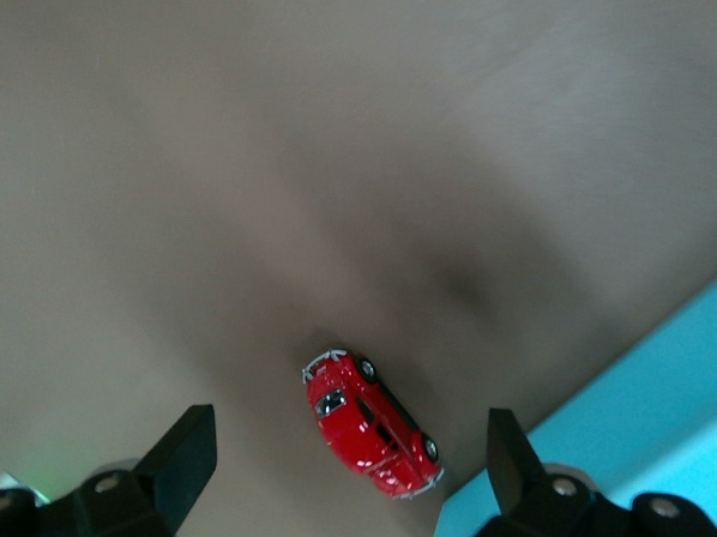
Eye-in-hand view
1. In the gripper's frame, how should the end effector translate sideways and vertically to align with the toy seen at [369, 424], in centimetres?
right by 0.1 / down by 6.3
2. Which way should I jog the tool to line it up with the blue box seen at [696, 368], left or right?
right
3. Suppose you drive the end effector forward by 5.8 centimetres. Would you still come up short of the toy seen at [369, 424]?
Yes
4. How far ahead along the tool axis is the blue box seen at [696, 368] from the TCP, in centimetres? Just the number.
4.6
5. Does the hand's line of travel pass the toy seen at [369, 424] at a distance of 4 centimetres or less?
No
